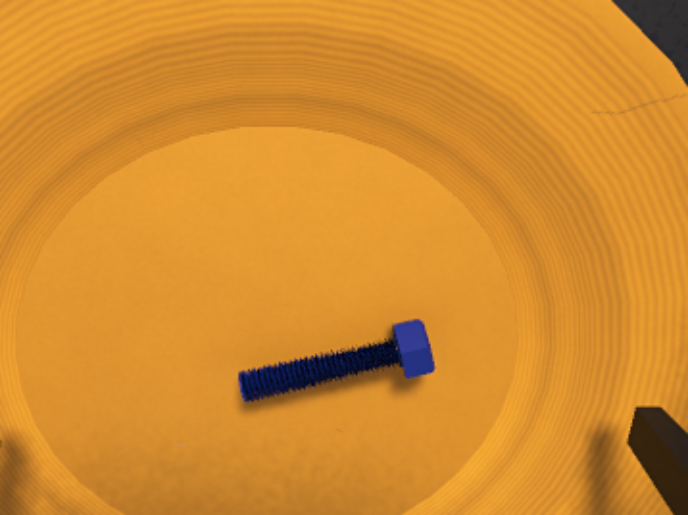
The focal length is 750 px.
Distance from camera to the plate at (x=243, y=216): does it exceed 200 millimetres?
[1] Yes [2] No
2
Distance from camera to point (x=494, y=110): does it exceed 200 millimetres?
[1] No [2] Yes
1
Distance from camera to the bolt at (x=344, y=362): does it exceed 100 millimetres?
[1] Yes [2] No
1
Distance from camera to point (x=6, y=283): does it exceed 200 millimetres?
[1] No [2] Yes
1
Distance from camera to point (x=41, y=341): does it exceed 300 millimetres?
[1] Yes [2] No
2
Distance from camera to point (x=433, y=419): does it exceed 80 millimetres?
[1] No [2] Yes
2
